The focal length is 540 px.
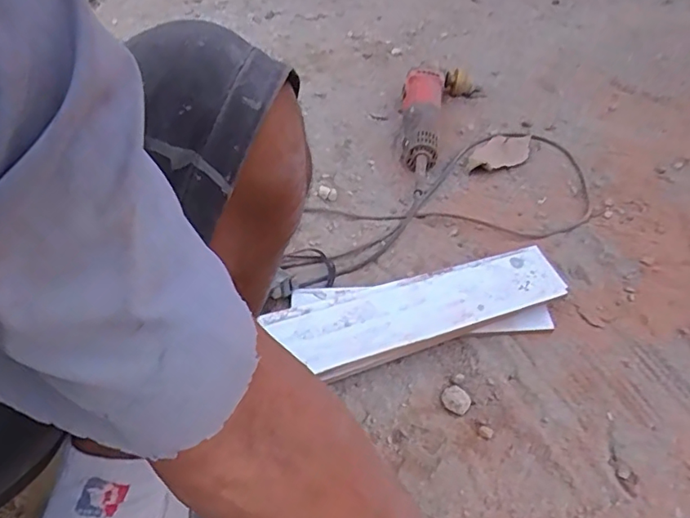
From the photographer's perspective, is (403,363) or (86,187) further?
(403,363)

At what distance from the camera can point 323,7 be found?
131.2cm

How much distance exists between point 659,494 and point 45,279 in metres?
0.568

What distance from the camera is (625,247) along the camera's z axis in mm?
739

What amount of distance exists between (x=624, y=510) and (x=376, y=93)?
0.778 m

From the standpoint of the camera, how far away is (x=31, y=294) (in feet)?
0.568

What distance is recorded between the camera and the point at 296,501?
0.845 ft

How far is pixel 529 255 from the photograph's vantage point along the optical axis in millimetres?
685

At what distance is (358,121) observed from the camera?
951mm

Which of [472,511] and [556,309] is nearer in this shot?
[472,511]

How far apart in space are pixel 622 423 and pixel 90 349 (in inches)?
21.70

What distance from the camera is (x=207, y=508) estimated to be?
0.252 metres

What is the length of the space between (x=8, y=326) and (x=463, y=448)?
0.474 metres

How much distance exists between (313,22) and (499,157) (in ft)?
2.197

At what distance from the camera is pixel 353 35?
1225mm

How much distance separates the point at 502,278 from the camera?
0.649 metres

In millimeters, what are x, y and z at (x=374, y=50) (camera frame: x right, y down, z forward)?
(64, -455, 1168)

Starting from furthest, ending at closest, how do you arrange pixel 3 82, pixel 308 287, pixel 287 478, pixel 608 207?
pixel 608 207
pixel 308 287
pixel 287 478
pixel 3 82

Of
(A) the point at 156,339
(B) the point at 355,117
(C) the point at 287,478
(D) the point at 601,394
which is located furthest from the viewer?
(B) the point at 355,117

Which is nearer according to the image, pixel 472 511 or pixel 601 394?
pixel 472 511

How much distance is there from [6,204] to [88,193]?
0.024 metres

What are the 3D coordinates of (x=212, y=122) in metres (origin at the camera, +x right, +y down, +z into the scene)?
(-0.063, -0.065, 0.254)

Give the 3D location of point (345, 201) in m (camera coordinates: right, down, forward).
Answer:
(0.000, -0.086, 0.802)
